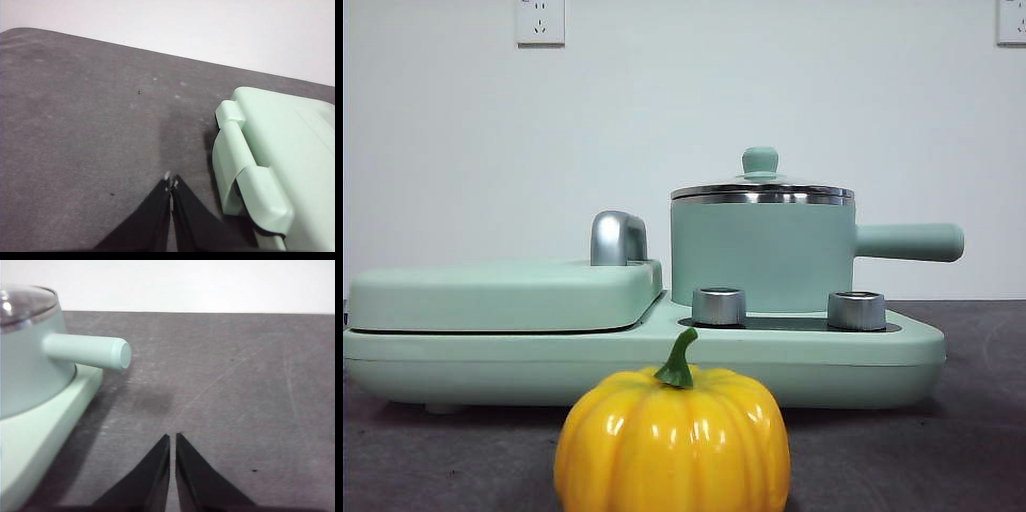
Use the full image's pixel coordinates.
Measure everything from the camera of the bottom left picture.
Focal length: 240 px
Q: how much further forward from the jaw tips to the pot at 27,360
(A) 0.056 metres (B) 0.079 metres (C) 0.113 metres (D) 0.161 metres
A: C
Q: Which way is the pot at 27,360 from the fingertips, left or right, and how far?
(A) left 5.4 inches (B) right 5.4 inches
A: A
